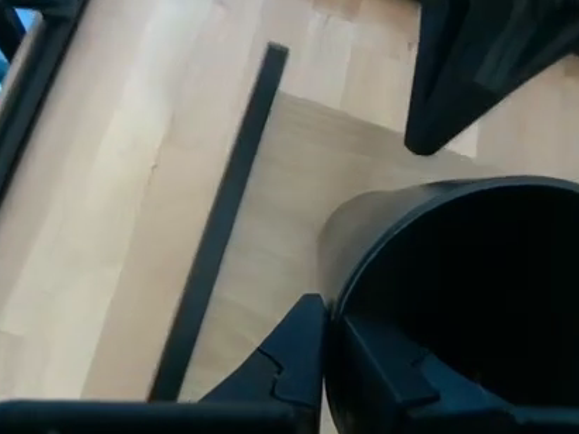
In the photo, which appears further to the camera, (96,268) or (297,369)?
(96,268)

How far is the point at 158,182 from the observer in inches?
14.81

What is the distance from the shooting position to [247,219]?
24.5 centimetres

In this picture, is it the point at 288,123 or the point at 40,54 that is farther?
the point at 40,54

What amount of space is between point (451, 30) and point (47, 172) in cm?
31.6

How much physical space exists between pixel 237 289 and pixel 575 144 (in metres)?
0.409

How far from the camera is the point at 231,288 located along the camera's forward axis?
0.764 feet

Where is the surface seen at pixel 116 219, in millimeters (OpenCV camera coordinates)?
(-138, 2, 361)

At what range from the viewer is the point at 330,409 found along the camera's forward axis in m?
0.096

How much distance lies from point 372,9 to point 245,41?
0.141 m

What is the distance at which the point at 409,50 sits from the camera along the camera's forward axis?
1.531 ft

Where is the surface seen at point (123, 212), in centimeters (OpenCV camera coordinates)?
(-13.3, -0.4, 36.4)

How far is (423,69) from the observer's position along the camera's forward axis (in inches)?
7.57

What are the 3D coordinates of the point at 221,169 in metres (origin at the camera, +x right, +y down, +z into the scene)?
(-0.058, -0.040, 0.390)

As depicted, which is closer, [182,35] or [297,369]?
[297,369]

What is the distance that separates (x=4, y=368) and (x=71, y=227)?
0.362 ft

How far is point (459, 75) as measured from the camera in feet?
0.585

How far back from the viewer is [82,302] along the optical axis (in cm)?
33.8

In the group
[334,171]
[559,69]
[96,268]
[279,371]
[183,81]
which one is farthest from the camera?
[559,69]

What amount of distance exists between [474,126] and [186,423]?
1.541 feet

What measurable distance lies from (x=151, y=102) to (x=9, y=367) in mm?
235

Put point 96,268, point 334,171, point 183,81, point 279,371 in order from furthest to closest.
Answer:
point 183,81
point 96,268
point 334,171
point 279,371

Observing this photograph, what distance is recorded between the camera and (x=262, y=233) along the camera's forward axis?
0.245m
